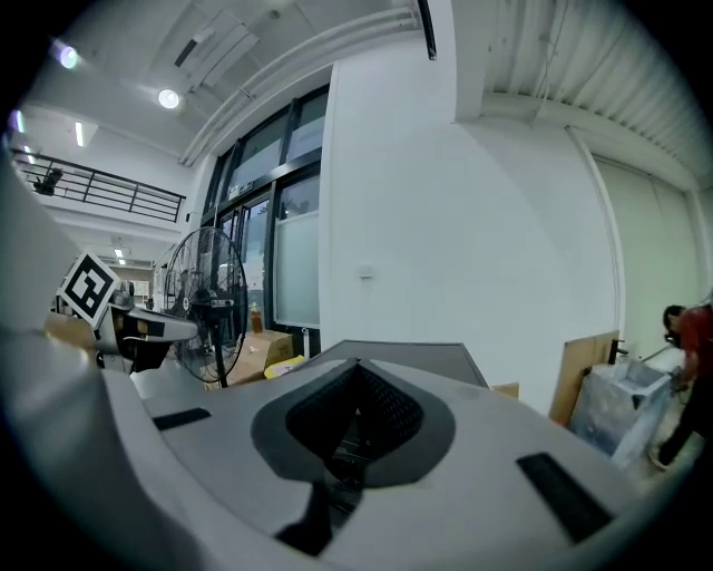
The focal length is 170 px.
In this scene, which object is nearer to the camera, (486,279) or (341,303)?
(486,279)

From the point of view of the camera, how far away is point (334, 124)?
4.345 ft

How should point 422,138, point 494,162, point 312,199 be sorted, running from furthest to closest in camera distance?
point 312,199, point 422,138, point 494,162

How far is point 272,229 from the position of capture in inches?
75.93

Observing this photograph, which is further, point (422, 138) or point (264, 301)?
point (264, 301)

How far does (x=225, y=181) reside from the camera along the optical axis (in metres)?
2.62

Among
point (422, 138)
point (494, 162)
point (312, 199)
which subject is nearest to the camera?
point (494, 162)

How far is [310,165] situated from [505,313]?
2.31 m

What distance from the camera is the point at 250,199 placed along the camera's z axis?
7.180ft

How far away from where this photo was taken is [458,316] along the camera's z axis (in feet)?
2.95

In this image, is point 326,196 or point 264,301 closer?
point 326,196

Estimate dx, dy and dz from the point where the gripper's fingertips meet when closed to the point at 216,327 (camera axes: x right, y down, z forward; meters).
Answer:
(-0.765, 0.213, 0.623)

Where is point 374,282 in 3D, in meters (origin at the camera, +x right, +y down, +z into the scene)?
(0.102, 0.030, 1.105)

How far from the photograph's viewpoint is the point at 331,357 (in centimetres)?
61.4

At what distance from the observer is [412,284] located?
101.2 cm

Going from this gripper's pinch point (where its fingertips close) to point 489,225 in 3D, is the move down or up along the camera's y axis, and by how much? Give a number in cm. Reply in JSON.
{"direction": "up", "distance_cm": 37.2}

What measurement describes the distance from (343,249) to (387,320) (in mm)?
586

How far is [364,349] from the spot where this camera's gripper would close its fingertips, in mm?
655

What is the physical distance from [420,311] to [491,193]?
898 mm

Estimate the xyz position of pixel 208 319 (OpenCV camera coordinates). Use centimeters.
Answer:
(-78.6, 21.7, 69.2)

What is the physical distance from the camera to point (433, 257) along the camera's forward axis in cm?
97.4

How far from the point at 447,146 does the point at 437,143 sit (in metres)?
0.08

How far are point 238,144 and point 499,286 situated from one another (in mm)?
5039

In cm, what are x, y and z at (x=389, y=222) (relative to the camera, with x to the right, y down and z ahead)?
(20.1, -37.5, 109.2)

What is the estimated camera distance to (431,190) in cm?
99.4

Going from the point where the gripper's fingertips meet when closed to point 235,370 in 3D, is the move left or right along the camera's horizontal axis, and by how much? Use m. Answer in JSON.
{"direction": "left", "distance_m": 0.982}

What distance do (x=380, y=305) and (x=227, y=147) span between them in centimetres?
495.7
